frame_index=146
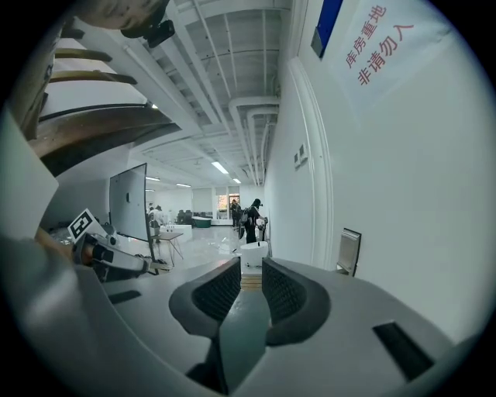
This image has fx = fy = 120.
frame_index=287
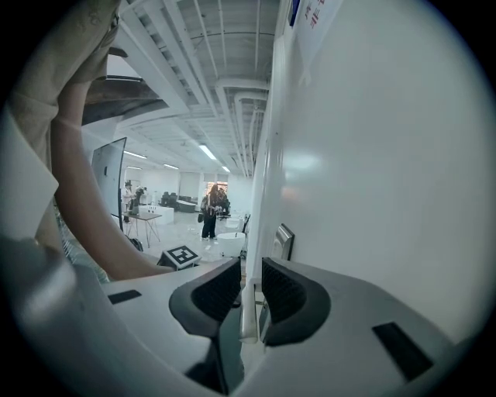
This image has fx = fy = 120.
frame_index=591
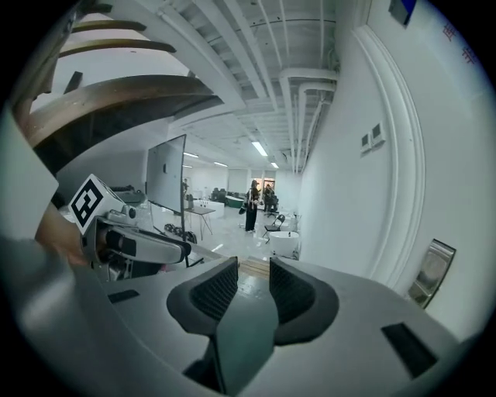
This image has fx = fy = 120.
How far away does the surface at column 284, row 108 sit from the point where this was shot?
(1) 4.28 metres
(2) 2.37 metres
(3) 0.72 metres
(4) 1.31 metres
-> (4)
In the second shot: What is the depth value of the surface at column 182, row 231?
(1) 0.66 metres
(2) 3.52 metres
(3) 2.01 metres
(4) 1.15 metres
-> (2)
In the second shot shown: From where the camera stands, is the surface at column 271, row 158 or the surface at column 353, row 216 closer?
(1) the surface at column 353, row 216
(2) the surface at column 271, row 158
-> (1)
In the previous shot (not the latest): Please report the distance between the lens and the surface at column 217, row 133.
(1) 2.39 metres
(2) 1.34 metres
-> (1)
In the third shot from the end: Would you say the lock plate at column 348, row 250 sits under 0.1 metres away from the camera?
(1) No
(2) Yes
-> (1)
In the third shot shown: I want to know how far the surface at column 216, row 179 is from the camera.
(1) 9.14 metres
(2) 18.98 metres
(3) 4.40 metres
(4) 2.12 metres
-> (3)
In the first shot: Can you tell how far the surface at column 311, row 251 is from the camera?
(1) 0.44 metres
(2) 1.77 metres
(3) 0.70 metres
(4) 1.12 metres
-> (1)
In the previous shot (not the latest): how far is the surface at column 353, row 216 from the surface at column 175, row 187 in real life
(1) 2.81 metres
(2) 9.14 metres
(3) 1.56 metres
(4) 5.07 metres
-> (4)
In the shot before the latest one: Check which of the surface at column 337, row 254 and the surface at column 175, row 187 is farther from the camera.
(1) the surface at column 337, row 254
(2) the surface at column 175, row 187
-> (2)
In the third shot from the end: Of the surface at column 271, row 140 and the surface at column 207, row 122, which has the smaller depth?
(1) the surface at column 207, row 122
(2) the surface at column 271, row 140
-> (1)
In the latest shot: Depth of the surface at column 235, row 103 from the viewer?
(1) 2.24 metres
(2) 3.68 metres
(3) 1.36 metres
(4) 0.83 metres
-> (3)
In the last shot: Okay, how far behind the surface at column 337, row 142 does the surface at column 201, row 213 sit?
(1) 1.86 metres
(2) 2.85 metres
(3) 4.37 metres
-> (1)
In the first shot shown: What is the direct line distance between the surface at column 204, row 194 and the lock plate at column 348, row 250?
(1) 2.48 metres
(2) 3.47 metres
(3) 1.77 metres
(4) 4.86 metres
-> (4)
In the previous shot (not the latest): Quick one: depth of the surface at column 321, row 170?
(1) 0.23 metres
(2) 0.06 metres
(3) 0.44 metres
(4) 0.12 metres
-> (4)
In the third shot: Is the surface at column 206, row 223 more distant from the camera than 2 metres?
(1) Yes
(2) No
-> (1)
